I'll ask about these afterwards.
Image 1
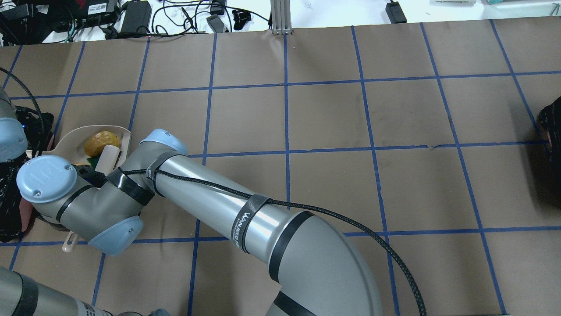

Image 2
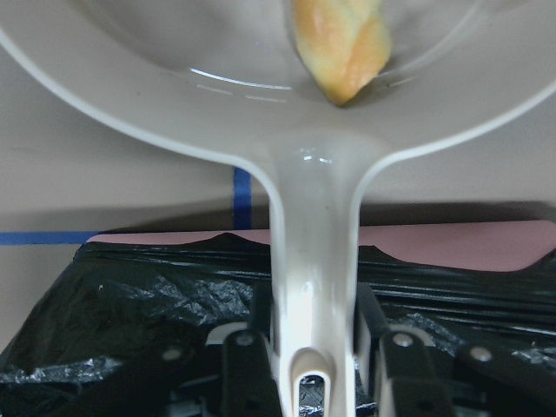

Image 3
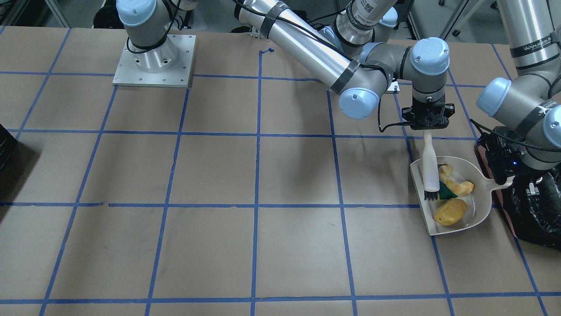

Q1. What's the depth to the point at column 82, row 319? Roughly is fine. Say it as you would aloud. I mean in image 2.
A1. Eighteen centimetres.

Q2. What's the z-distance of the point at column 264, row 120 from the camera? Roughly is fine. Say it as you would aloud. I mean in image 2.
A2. Sixteen centimetres.

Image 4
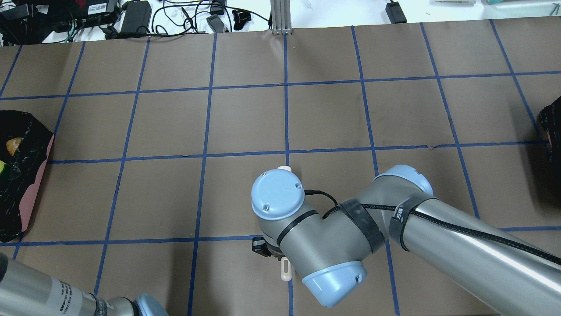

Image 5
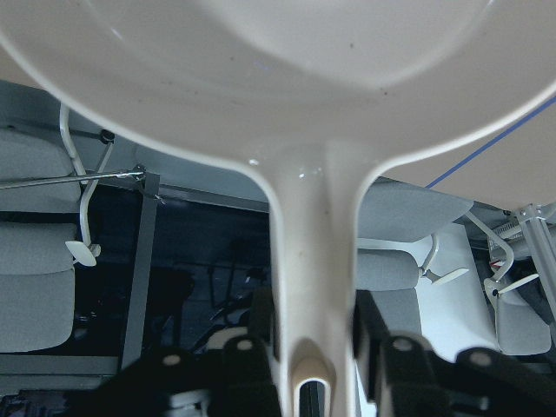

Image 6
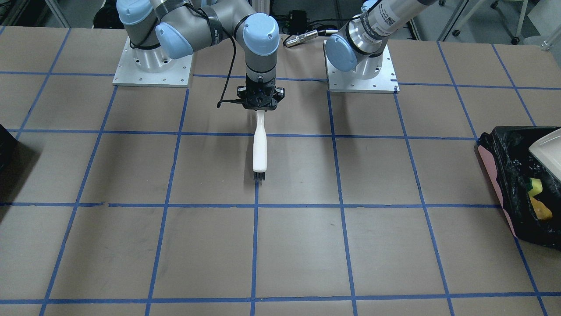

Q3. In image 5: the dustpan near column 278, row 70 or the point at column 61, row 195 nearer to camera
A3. The dustpan near column 278, row 70.

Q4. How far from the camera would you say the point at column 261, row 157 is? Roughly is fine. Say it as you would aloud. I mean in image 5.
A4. Fifteen centimetres.

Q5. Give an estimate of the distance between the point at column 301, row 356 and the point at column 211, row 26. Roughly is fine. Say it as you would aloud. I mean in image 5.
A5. Fourteen centimetres.

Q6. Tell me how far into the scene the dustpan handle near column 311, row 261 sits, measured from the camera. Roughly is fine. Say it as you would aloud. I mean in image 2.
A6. Fourteen centimetres.

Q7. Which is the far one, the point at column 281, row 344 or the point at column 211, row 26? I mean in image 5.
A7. The point at column 211, row 26.

